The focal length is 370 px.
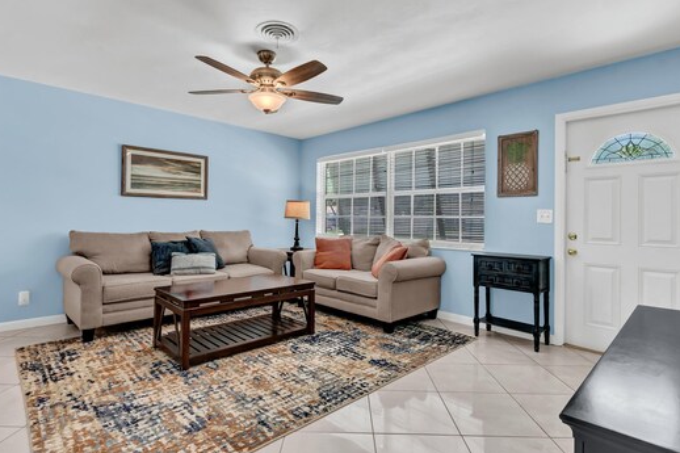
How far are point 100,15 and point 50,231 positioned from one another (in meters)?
2.49

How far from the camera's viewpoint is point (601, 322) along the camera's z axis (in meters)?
3.18

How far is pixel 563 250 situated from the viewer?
335 centimetres

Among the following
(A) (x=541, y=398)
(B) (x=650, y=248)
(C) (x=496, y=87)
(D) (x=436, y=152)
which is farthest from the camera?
(D) (x=436, y=152)

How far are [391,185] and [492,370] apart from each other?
2627 mm

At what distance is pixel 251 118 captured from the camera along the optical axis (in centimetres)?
487

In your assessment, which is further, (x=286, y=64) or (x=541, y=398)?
(x=286, y=64)

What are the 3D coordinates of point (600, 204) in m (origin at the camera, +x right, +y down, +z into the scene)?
(2.22, -0.19, 3.17)

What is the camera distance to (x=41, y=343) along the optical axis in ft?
10.6

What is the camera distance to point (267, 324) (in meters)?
3.61

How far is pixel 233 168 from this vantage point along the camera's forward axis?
5.26m

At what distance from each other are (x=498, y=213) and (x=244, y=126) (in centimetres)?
359

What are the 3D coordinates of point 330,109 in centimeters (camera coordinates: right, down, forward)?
(-11, -139, 438)

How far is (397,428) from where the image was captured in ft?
6.65

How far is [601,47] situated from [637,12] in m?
0.49

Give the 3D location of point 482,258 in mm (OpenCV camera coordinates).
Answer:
(1361, 297, 3564)

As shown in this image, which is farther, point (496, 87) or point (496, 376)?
point (496, 87)

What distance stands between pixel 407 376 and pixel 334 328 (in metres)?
1.20

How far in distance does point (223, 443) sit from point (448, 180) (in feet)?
11.2

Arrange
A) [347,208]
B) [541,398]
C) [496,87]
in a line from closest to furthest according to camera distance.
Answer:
[541,398] < [496,87] < [347,208]

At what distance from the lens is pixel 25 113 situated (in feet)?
12.0

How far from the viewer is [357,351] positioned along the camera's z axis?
3123mm

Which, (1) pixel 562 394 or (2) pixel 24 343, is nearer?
(1) pixel 562 394
